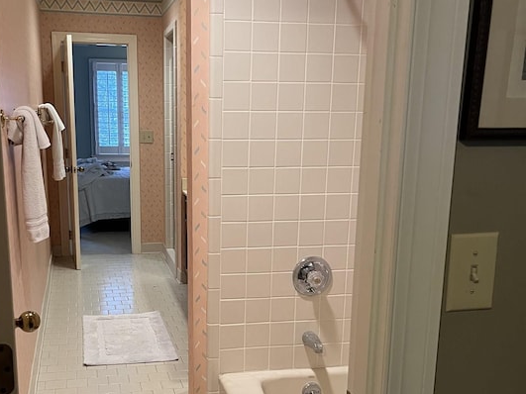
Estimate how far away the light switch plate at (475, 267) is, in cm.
94.8
